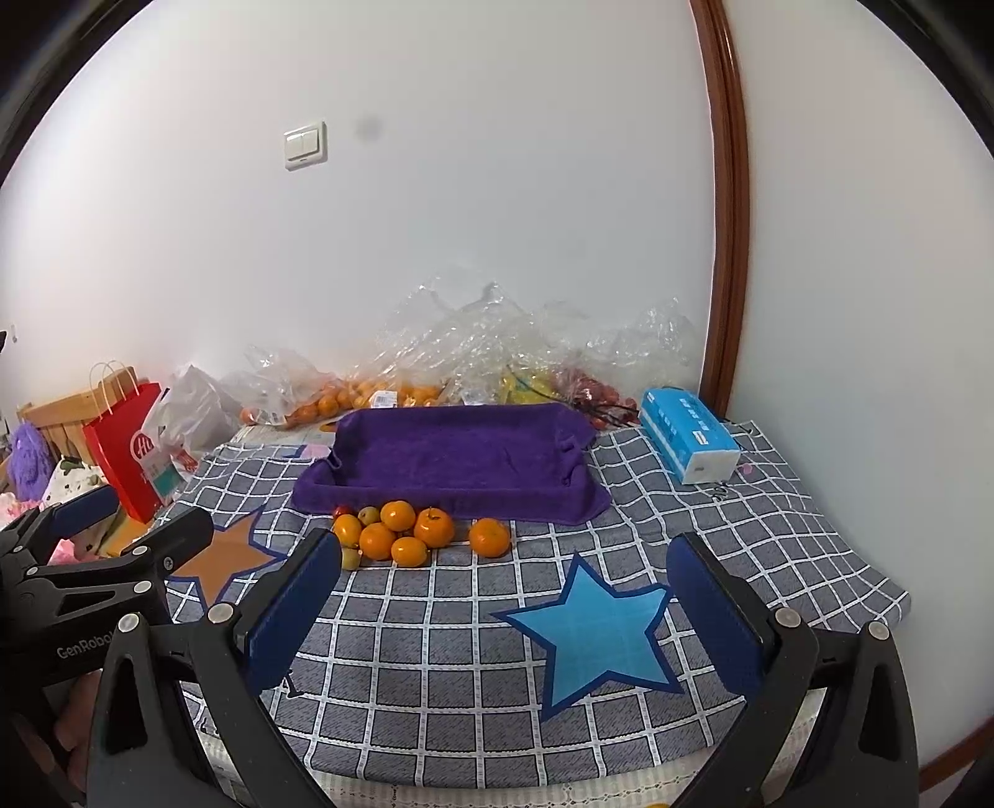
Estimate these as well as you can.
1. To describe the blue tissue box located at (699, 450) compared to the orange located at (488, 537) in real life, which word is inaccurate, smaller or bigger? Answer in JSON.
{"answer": "smaller"}
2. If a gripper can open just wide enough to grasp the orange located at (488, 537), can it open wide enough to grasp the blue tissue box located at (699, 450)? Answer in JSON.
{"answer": "no"}
